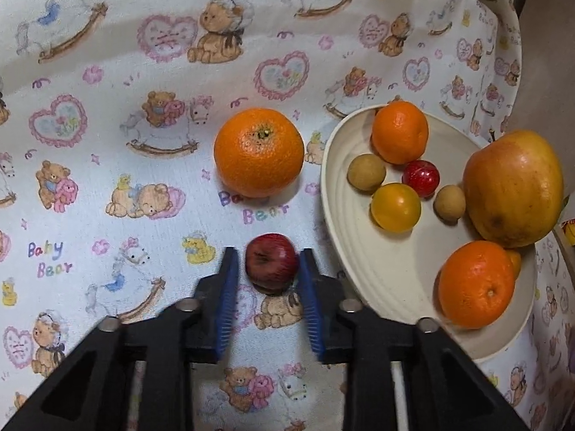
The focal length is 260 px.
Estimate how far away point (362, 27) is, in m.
0.14
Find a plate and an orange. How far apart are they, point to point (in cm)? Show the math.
Plate: pixel (391, 269), depth ≈ 13.2 cm
Orange: pixel (258, 147), depth ≈ 12.9 cm
Difference across the image ≈ 10.0 cm
Depth difference = 13.2 - 12.9 = 0.3 cm
Straight-line distance = sqrt(difference across the image^2 + depth difference^2) = sqrt(10.0^2 + 0.3^2) = 10.0 cm
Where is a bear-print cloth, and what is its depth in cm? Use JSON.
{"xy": [98, 180], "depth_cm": 13.8}
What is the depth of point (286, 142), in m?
0.13
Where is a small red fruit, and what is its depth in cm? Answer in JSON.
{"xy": [420, 174], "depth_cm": 15.2}
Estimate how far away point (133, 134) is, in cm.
13.4
